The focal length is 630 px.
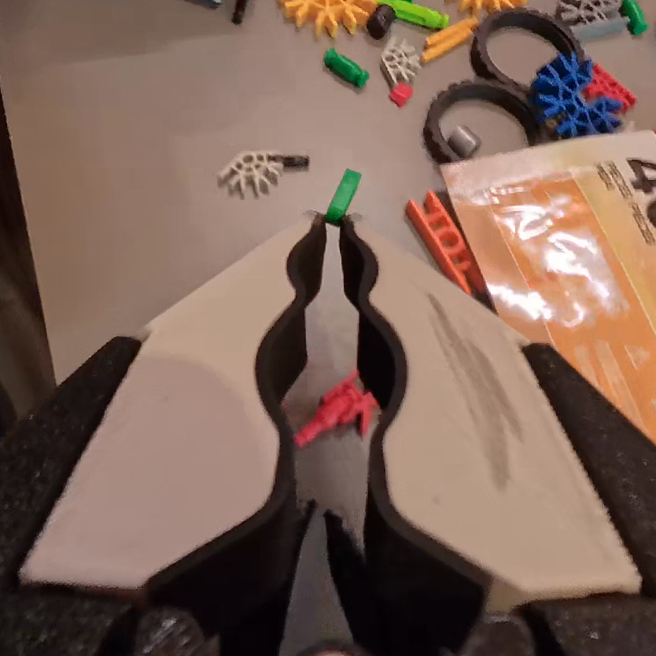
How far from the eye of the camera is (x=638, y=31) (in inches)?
9.95

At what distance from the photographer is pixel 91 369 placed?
3.58 inches

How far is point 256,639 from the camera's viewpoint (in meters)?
0.163

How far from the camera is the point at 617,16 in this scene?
25.4 cm

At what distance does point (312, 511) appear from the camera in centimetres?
17.6

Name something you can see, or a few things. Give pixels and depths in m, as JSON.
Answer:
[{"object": "green rod", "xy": [344, 193], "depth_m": 0.168}]

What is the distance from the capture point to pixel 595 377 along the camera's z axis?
181mm

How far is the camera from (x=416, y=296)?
105mm
